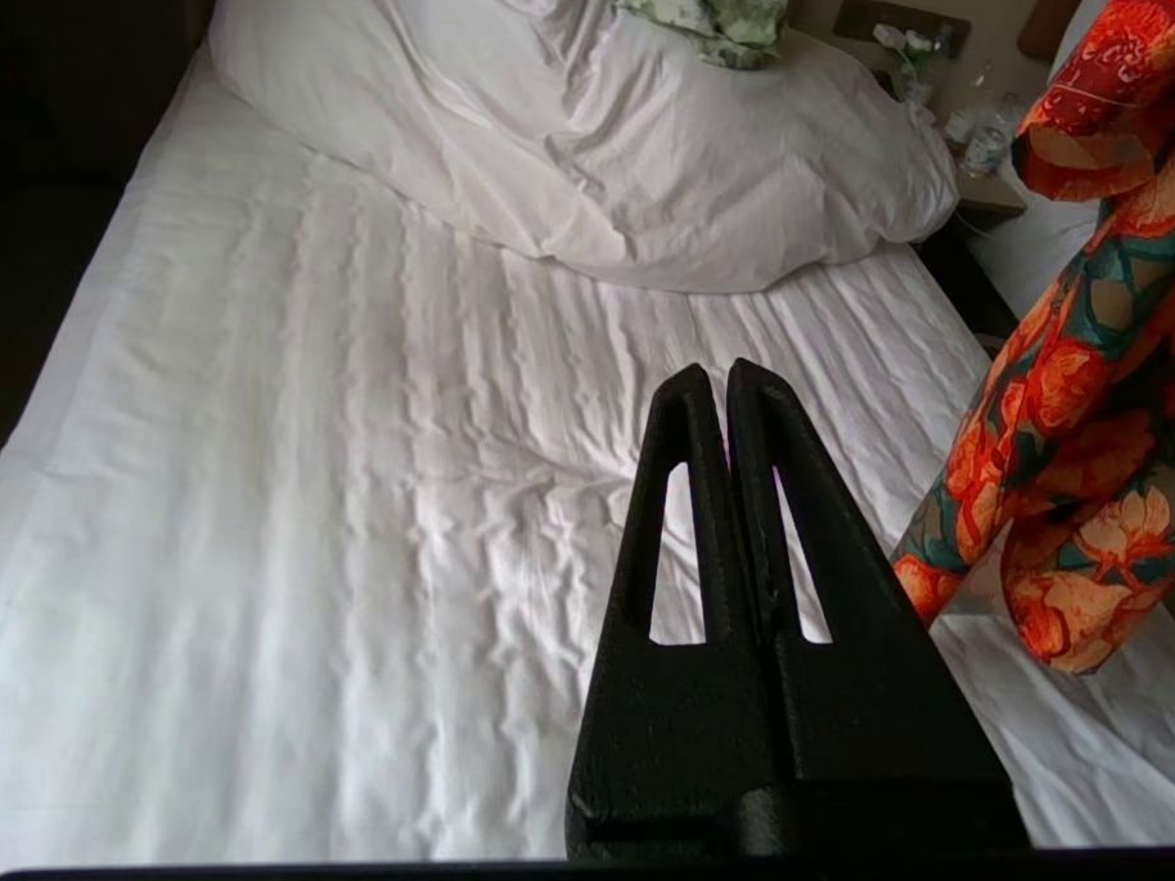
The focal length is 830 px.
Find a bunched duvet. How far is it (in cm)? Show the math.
Location: (595, 121)
Endpoints: (528, 255), (621, 11)
Apparent span = √((621 - 528)² + (255 - 11)²) = 261 px
Actual span ≈ 32.6 cm
Distance from the camera = focal length × actual span / apparent span = 830 × 32.6 / 261 = 103.7 cm
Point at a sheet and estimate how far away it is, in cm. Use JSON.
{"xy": [336, 468], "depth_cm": 78.3}
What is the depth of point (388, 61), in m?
1.10
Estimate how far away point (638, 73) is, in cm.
103.6
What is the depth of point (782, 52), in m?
1.15
